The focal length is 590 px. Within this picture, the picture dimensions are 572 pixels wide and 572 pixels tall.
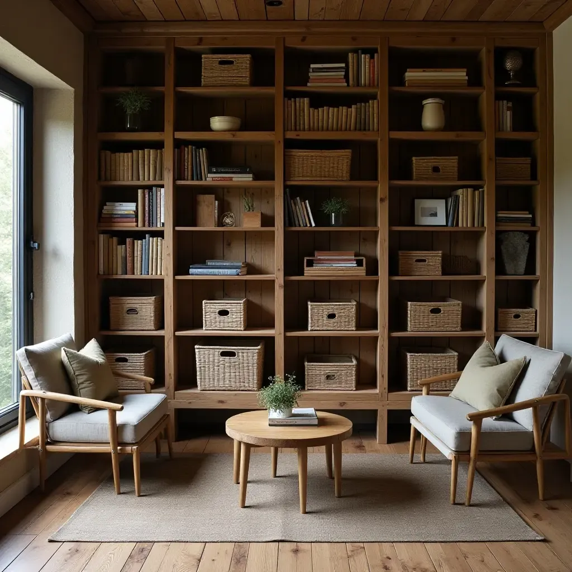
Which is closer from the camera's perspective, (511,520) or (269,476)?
(511,520)

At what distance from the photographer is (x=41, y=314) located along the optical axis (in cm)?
402

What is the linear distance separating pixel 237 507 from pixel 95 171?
2.58m

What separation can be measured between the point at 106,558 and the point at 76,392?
1.10 metres

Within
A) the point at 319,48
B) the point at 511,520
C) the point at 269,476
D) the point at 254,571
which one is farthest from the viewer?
the point at 319,48

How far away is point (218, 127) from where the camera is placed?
14.1 feet

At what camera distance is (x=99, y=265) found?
4348 millimetres

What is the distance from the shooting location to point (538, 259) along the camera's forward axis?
4.33 metres

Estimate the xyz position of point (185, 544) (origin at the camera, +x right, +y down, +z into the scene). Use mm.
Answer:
(-473, 1212, 2756)

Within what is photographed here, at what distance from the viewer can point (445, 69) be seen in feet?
13.9

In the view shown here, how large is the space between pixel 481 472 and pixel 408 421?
3.43ft

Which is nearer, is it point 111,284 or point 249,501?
point 249,501

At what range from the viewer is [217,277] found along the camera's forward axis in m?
4.32

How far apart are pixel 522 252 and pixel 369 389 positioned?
1511mm

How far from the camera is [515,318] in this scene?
435cm

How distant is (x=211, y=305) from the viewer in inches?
171

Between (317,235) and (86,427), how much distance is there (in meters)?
2.27

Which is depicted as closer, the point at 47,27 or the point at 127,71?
the point at 47,27

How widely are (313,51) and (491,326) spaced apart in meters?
2.43

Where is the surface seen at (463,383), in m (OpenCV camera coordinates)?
(1.11, 0.61, 3.66)

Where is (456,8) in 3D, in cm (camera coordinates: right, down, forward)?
(115, -187, 396)

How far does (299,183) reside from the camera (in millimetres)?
4289

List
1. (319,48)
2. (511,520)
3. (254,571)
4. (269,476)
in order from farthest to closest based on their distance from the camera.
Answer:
(319,48)
(269,476)
(511,520)
(254,571)
